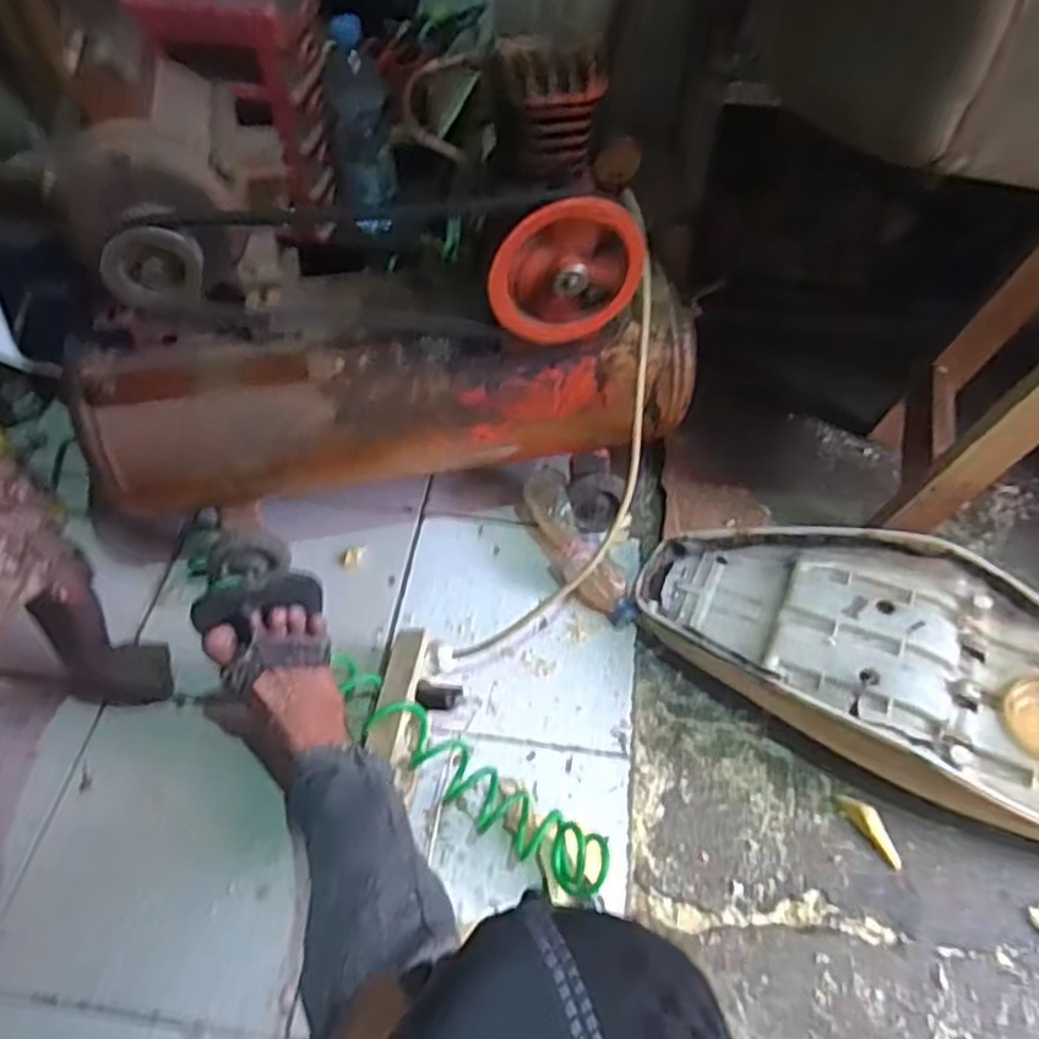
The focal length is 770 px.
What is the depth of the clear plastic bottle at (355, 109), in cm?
93.8
